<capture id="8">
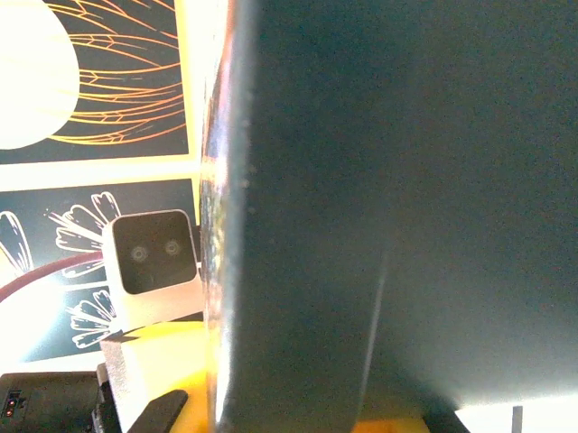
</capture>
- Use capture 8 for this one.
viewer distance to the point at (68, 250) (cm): 61
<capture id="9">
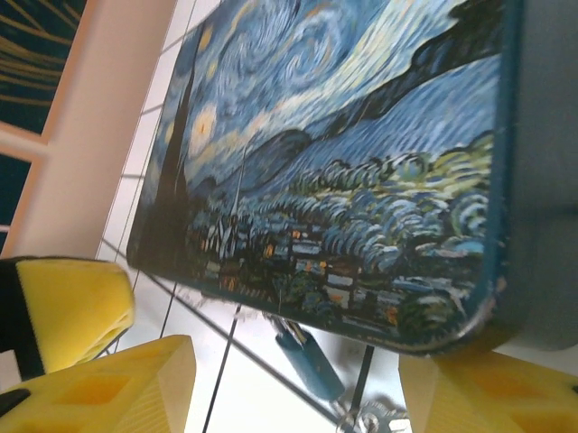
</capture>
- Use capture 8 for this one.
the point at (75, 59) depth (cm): 57
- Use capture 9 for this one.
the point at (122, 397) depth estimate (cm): 6
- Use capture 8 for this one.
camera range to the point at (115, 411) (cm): 15
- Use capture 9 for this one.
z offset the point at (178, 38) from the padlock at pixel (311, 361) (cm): 36
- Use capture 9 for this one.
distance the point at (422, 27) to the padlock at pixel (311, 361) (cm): 11
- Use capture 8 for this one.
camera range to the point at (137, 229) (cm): 19
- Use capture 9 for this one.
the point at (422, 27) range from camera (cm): 7
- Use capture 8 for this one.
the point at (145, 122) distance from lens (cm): 61
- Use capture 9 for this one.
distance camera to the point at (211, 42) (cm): 16
